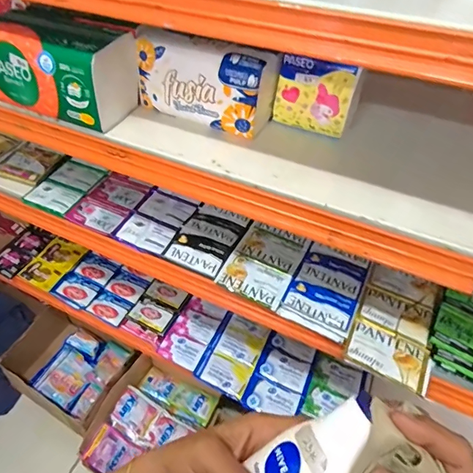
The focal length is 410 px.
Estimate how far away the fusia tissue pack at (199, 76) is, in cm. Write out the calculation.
Opposite edges: (137, 68), (274, 97)
Physical size ~ 18.1 cm
Size in pixels = sqrt((274 - 137)**2 + (97 - 68)**2) = 140 px
Distance from the camera = focal length * physical size / size in pixels = 410 * 18.1 / 140 = 53.0 cm
